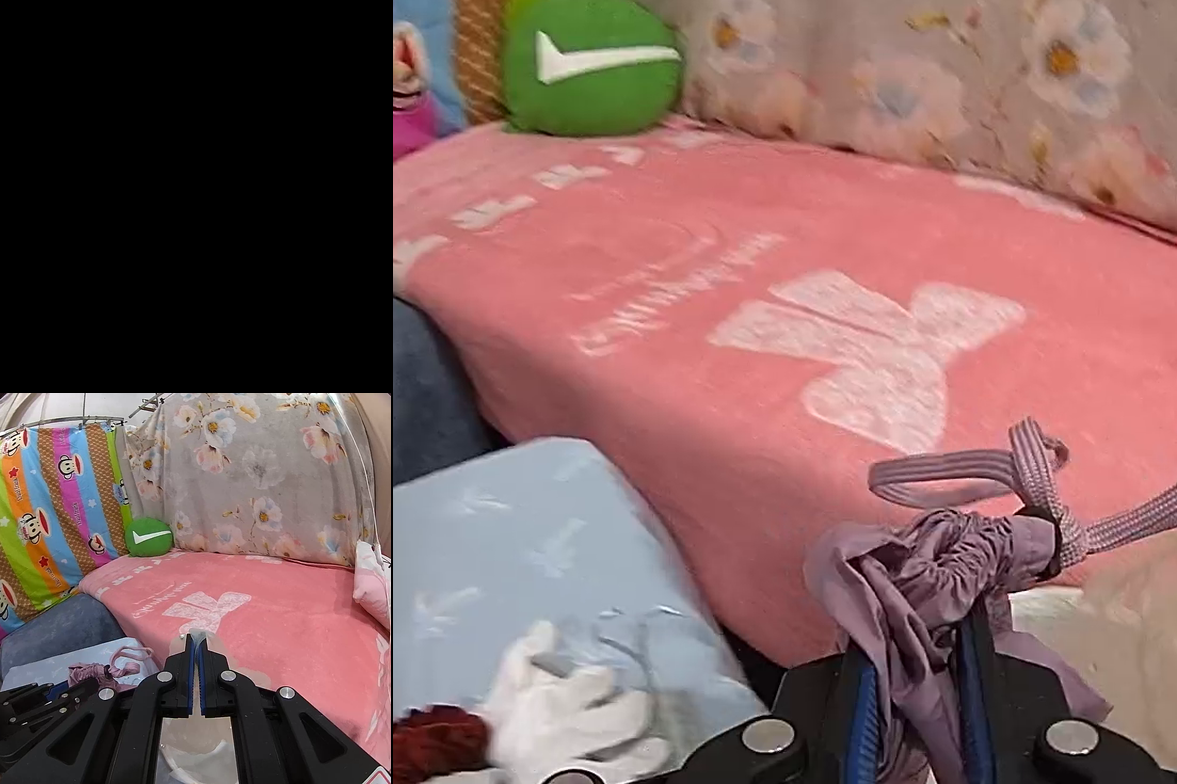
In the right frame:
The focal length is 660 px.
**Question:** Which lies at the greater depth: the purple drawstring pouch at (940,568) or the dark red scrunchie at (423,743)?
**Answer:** dark red scrunchie

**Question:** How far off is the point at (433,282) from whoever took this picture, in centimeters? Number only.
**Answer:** 67.5

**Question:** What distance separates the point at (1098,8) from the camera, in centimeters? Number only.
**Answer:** 70.7

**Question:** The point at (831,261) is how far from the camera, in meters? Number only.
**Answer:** 0.689

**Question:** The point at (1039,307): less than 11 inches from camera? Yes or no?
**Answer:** No

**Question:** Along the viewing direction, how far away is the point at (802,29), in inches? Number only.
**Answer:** 38.1

